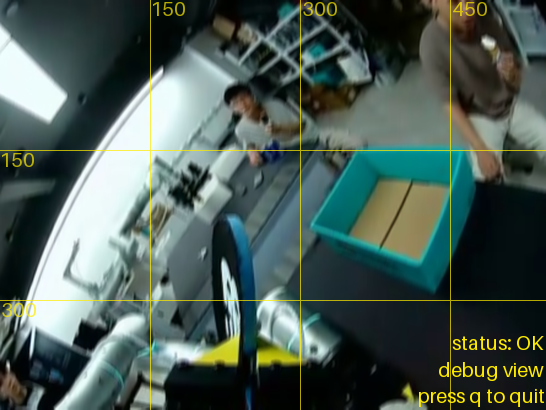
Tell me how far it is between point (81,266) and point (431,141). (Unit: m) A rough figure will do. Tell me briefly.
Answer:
That's roughly 5.4 m.
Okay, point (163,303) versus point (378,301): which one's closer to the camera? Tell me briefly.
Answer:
Pretty sure it's point (378,301).
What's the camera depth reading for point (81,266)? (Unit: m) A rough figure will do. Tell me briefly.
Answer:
It's about 3.7 m away.
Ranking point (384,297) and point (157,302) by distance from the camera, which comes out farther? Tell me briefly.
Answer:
Point (157,302), I'd say.
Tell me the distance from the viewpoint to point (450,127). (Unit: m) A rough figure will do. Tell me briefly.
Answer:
I'd estimate 1.7 m.
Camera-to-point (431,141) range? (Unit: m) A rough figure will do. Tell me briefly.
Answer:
Around 1.8 m.
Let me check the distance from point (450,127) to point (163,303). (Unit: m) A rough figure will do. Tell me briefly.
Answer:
I get 3.2 m.
